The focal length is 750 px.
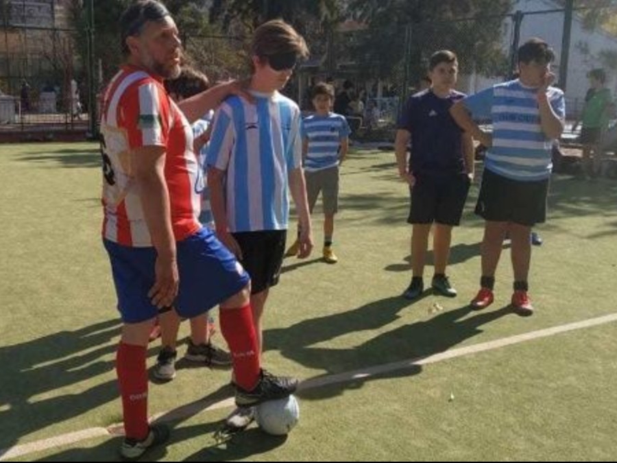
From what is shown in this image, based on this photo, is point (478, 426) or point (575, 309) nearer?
point (478, 426)

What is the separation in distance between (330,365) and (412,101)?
243 cm

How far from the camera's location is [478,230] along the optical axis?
9038 millimetres

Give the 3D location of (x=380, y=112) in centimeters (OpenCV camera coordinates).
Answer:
(254, -418, 2672)

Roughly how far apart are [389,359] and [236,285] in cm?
177

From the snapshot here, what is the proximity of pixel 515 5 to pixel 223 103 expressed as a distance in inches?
1573

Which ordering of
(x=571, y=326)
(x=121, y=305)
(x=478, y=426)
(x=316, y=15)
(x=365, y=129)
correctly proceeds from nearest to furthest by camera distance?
(x=121, y=305) < (x=478, y=426) < (x=571, y=326) < (x=365, y=129) < (x=316, y=15)

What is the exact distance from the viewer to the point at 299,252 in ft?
13.7

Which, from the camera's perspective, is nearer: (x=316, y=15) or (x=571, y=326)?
(x=571, y=326)

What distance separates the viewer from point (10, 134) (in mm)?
22196

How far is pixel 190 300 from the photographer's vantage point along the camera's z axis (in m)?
3.23

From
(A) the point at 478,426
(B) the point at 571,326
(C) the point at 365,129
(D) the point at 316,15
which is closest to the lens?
(A) the point at 478,426

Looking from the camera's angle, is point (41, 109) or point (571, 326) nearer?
point (571, 326)

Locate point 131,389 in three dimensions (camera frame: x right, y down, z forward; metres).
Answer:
(-0.77, 0.69, 3.24)

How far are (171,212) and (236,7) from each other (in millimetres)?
29804

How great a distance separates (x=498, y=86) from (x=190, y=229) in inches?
131

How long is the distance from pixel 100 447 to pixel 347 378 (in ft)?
5.02

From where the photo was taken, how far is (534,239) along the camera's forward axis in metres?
8.23

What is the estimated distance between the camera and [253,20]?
31630mm

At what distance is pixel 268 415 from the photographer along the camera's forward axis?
11.5 ft

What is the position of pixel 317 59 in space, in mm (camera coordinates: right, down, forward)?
(391, -7345, 32270)

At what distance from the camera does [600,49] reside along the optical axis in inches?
1896

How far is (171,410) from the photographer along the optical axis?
12.7 feet
